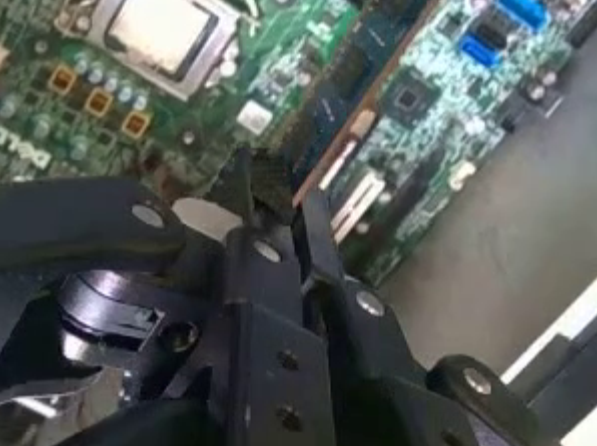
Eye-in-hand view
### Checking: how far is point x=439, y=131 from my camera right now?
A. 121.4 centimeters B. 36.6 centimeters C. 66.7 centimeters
B

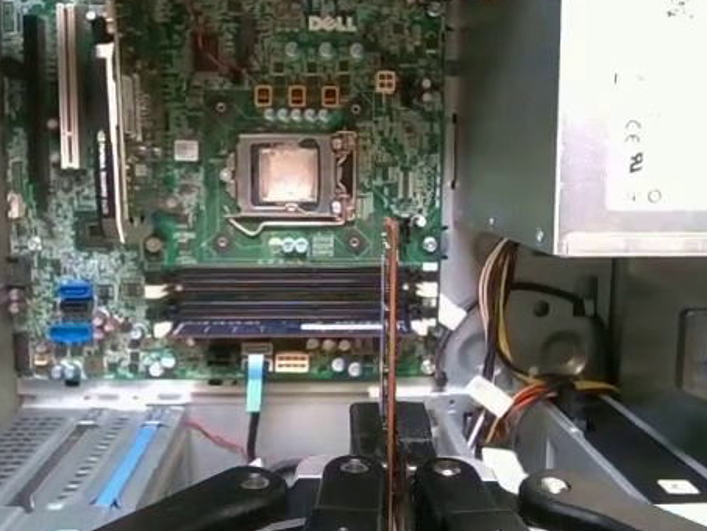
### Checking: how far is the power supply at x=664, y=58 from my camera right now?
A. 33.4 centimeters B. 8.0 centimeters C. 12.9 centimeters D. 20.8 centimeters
D

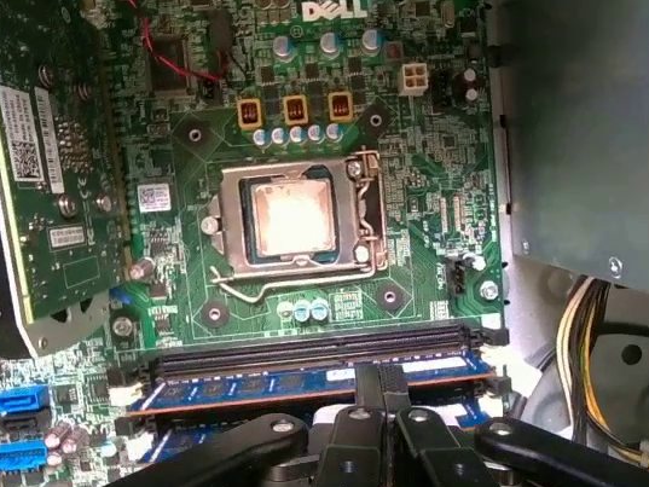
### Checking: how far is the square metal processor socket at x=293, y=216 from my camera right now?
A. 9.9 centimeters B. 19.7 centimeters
B

